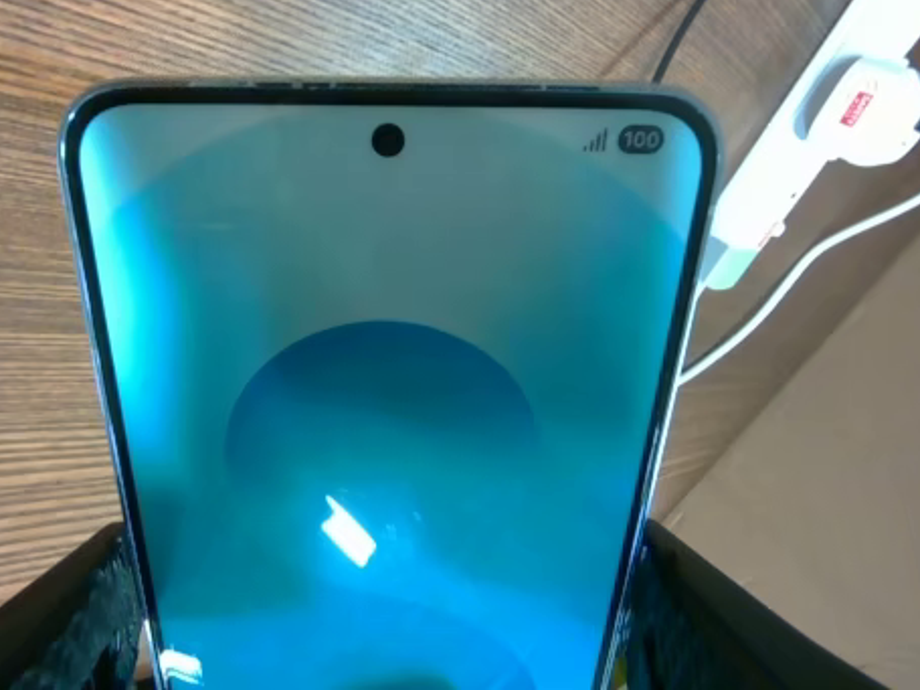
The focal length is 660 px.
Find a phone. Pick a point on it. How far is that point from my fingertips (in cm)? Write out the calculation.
Where the fingertips would meet: at (375, 559), depth ≈ 9.5 cm
Phone: at (387, 262), depth ≈ 7.6 cm
Forward = object depth − fingertip depth = 7.6 − 9.5 = -1.9 cm
Right of the fingertips ≈ 0.2 cm
Down from the fingertips ≈ -4.1 cm
Total distance = √(forward² + right² + down²) = √((-1.9)² + 0.2² + (-4.1)²) = 4.5 cm
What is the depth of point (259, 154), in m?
0.07
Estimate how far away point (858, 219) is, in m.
0.55
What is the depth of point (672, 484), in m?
0.76
